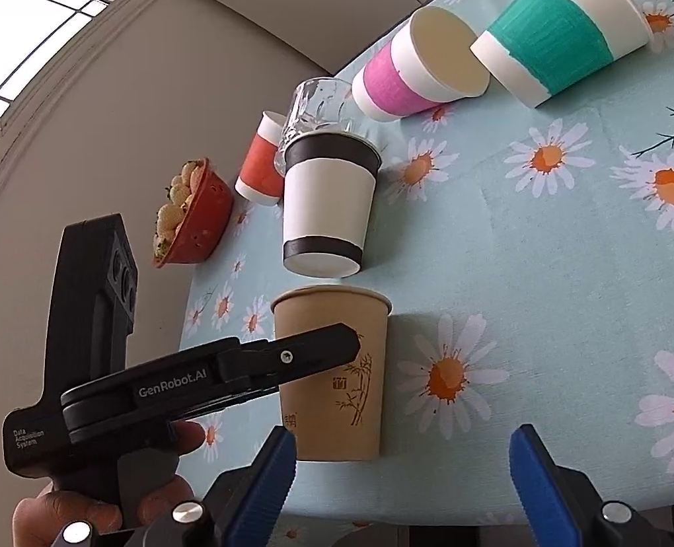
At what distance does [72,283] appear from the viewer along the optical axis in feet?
0.501

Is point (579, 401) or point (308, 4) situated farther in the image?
point (308, 4)

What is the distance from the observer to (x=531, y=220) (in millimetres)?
191

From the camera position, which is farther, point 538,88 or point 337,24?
point 337,24

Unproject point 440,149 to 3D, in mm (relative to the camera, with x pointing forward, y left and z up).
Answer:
(272, -70, 89)

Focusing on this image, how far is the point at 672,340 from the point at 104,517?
9.61 inches

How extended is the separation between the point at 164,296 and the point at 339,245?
2.405ft

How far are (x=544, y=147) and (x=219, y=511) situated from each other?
0.743 ft

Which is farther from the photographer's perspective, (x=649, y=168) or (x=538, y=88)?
(x=538, y=88)

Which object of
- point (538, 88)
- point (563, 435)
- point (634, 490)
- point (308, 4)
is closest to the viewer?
point (634, 490)

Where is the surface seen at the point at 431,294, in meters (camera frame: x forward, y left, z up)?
(0.227, -0.054, -0.012)

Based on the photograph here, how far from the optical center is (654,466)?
0.101 m

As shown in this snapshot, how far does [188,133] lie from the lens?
1080 millimetres

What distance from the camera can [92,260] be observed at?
15.9 cm

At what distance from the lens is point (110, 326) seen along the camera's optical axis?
169mm

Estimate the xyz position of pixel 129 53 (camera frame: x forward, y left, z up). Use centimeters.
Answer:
(100.3, 66.0, 69.4)

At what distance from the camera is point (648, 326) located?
0.125m

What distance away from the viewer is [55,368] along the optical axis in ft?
0.448

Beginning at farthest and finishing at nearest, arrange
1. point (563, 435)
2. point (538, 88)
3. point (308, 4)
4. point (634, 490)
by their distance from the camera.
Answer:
1. point (308, 4)
2. point (538, 88)
3. point (563, 435)
4. point (634, 490)

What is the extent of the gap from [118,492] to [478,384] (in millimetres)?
178

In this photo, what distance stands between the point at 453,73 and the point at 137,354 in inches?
31.15

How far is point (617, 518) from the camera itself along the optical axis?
0.183ft

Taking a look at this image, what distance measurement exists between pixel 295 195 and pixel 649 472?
25.9cm
